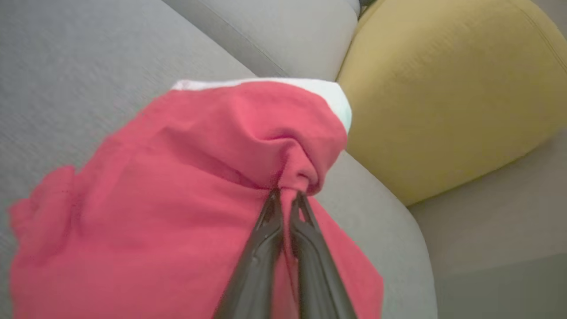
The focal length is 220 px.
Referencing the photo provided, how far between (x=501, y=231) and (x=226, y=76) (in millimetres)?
513

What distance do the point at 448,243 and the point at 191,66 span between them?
54.0 centimetres

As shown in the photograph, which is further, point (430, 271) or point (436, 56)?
point (430, 271)

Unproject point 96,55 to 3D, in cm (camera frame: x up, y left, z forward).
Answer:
(11.6, 17.7, 19.8)

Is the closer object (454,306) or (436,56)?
(436,56)

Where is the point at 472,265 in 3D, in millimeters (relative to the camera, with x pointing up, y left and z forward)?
(-155, -331, 372)

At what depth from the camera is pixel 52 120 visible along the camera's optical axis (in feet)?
0.500

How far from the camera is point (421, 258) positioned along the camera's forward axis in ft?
1.363

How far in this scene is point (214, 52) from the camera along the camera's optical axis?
12.70 inches

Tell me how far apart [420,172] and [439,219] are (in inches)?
4.55

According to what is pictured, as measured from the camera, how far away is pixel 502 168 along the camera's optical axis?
16.07 inches

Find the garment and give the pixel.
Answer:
[186, 213]

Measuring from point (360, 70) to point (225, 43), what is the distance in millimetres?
299

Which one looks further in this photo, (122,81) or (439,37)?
(439,37)

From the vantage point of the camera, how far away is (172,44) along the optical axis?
0.271 meters

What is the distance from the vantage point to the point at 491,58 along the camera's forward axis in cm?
30.0

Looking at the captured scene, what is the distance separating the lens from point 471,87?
12.84 inches

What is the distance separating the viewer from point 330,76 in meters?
0.617
